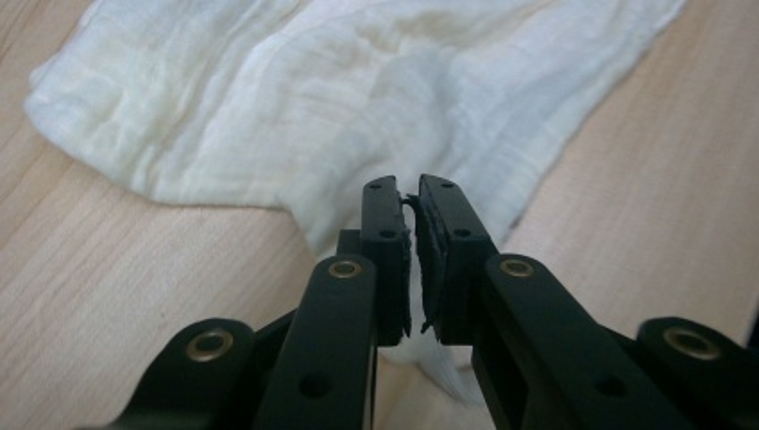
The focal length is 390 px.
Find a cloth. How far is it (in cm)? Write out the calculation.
Position in the image: (230, 103)
Opposite edges: (38, 128), (577, 128)
Size in pixels = 577 - 38 = 539 px
Real size ≈ 18.2 cm
Distance = focal length * real size / size in pixels = 390 * 18.2 / 539 = 13.2 cm
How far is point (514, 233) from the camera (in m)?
0.126
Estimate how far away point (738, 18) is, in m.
0.151
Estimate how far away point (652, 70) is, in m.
0.144
